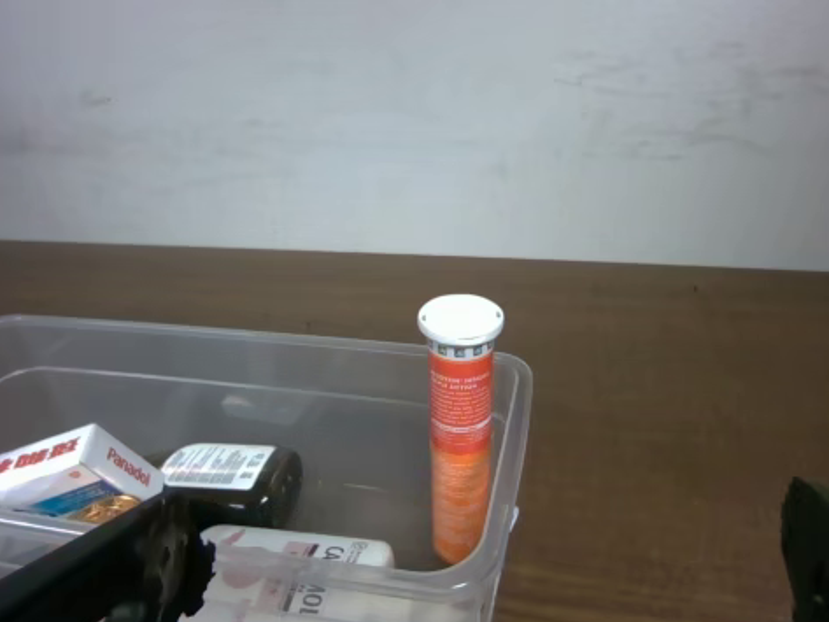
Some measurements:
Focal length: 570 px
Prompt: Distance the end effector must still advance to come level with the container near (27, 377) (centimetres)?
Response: 21.9

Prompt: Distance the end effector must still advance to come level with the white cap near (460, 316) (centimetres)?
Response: 13.7

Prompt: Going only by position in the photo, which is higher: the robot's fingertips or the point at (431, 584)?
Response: The robot's fingertips

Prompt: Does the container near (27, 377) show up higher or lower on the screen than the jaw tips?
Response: Higher

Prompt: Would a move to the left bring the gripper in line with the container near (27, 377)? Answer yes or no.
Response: Yes

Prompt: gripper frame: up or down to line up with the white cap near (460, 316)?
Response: down

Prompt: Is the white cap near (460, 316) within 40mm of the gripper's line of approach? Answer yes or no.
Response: Yes

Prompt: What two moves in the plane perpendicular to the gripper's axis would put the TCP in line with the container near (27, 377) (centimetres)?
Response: left: 26.5, down: 10.5

